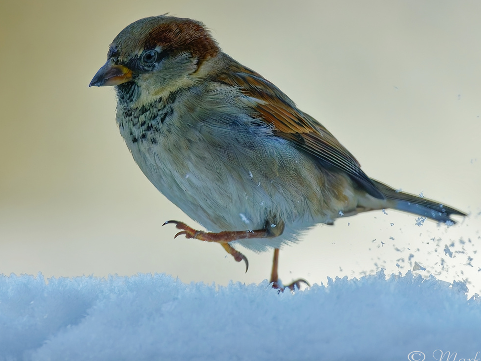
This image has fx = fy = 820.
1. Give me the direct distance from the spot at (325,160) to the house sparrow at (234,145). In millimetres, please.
Close to 41mm.
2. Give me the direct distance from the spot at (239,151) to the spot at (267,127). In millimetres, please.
Close to 18mm.
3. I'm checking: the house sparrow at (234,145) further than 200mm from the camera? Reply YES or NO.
YES.
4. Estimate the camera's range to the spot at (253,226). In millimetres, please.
Depth: 286mm.
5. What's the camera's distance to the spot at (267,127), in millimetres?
Its depth is about 289mm.
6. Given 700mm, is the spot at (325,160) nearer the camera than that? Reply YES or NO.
YES.
